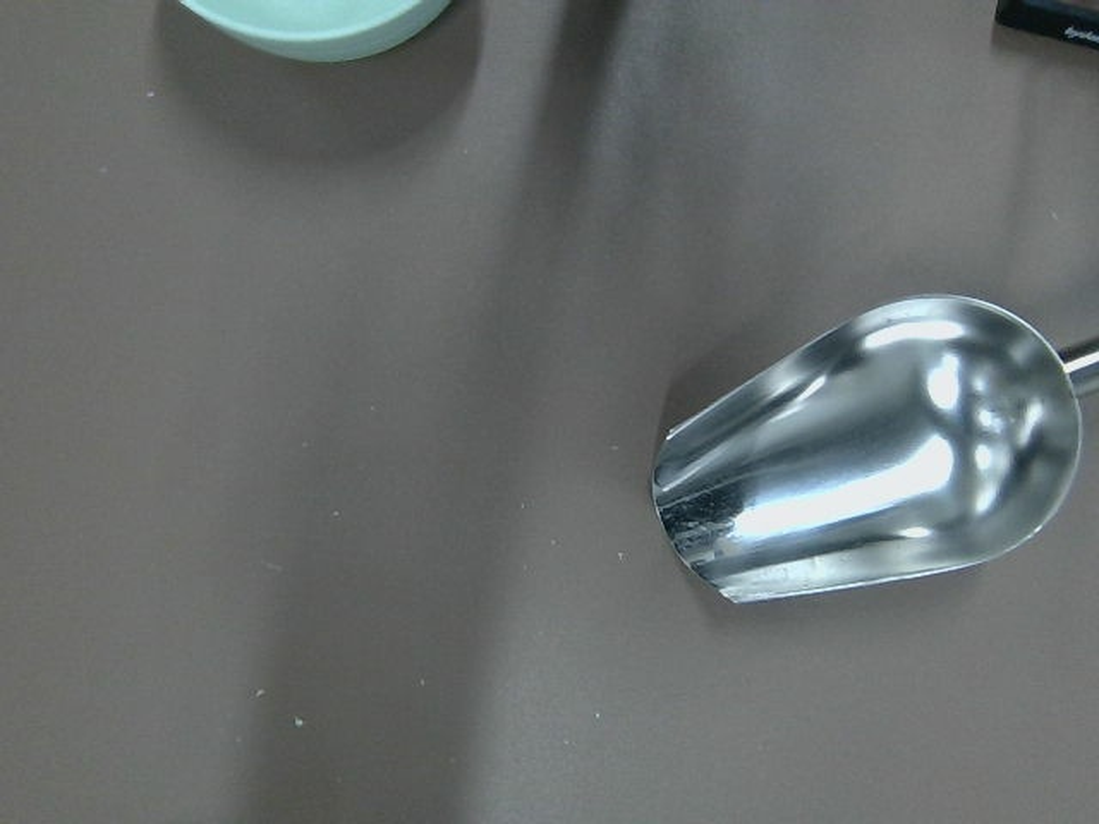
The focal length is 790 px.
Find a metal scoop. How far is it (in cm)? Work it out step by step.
Position in the image: (876, 447)
Edges: (857, 316), (902, 578)
Size in the image = √((902 - 857)² + (578 - 316)²) = 266 px
Physical size ≈ 9.8 cm
Depth = focal length · physical size / size in the image = 790 · 9.8 / 266 = 29.1 cm
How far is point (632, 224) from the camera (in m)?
0.324
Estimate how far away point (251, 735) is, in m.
0.315
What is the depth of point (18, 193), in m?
0.325
